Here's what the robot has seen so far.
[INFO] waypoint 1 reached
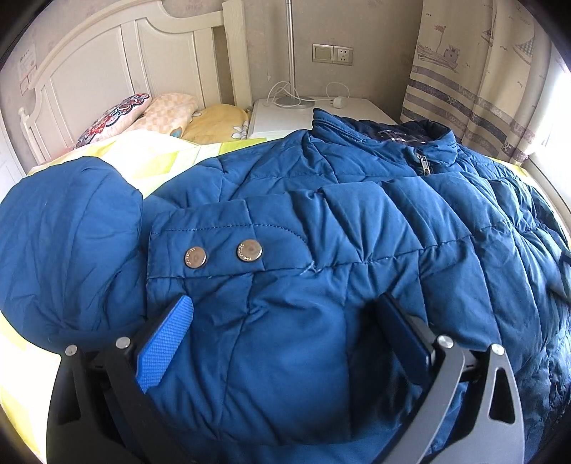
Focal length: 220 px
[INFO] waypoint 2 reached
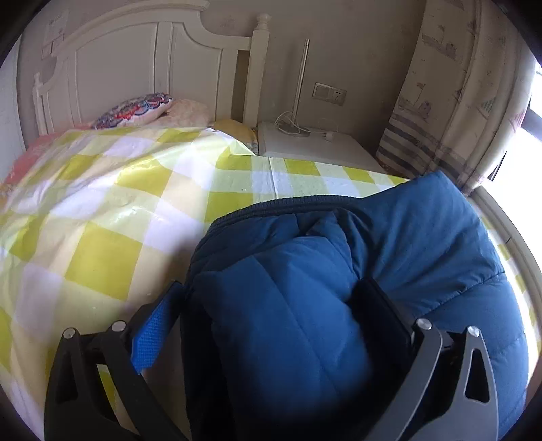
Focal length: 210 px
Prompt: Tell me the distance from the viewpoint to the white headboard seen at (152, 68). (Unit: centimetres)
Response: About 68.3 centimeters from the camera.

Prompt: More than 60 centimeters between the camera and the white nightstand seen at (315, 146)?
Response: yes

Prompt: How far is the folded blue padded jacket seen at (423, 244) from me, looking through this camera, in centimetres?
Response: About 11.1 centimeters.

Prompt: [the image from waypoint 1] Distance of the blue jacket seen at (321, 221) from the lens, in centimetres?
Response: Close to 12.5 centimeters.

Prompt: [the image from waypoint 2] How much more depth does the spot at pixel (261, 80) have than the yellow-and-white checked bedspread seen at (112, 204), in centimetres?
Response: The spot at pixel (261, 80) is farther by 65.4 centimeters.

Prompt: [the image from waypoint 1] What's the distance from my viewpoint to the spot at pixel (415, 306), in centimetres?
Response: 10.0 centimeters from the camera.

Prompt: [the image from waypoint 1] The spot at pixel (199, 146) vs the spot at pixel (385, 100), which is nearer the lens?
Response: The spot at pixel (199, 146) sits closer.

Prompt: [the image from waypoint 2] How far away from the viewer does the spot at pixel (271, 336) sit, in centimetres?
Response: Somewhere near 6.6 centimeters.

